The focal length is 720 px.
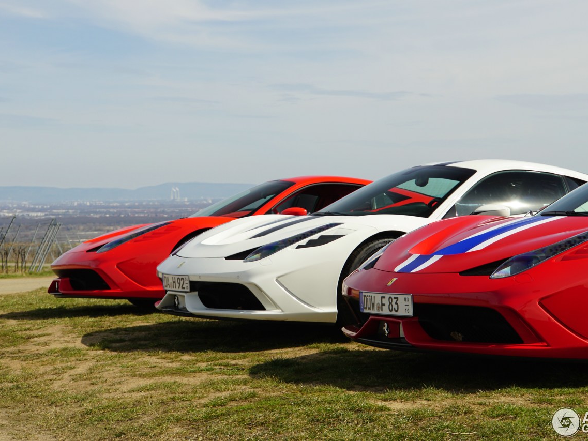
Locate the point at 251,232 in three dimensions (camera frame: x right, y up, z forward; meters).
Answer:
(-0.35, -0.10, 5.90)

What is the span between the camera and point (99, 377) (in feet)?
15.8

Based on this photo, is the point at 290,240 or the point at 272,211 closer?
the point at 290,240

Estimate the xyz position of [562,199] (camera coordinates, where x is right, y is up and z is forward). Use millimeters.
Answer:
(1793, 138, 4803)

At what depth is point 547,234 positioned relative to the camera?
154 inches

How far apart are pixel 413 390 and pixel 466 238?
3.15 feet

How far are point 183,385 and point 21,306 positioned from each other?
17.4 ft

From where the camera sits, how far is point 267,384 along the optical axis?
4.24m

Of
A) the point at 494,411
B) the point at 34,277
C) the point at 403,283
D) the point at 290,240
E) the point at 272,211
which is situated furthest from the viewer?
the point at 34,277

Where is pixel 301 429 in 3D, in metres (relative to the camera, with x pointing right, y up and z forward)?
(0.03, -0.94, 3.24)

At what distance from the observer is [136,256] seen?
24.3ft

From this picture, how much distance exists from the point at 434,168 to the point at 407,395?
10.5 feet

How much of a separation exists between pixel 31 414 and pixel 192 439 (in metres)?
1.23

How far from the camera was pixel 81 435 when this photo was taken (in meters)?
3.48

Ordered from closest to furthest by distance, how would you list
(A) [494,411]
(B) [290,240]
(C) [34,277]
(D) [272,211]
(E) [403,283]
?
(A) [494,411] → (E) [403,283] → (B) [290,240] → (D) [272,211] → (C) [34,277]

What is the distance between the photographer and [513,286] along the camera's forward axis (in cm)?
364

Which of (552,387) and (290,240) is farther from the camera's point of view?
(290,240)

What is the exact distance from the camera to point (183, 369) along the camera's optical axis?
4885 millimetres

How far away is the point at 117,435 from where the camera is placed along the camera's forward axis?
3427 millimetres

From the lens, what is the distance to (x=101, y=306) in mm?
8812

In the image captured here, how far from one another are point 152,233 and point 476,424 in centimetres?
506

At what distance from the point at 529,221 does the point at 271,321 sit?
2.11 meters

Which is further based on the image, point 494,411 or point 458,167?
point 458,167
